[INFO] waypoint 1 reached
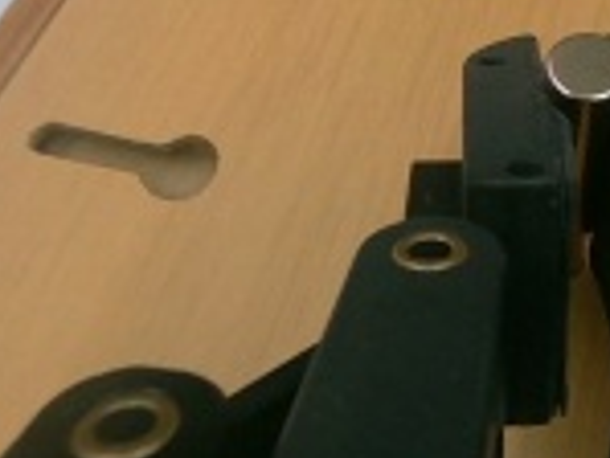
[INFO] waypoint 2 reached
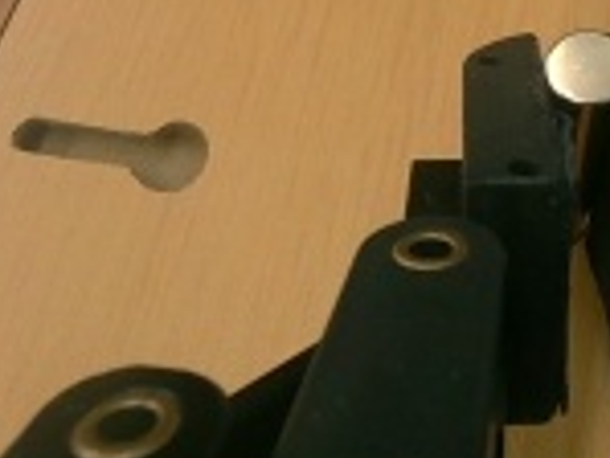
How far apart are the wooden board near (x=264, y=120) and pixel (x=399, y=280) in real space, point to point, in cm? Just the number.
5.6
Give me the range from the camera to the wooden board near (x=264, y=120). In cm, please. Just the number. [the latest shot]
12.3
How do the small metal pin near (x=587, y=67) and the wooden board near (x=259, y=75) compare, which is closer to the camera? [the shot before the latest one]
small metal pin
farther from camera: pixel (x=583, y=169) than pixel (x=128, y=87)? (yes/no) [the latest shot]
No
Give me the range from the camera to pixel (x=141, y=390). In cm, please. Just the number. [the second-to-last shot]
6.8
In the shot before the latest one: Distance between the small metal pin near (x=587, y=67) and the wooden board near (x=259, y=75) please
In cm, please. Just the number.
5.8
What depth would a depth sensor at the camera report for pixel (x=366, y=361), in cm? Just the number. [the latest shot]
6.4
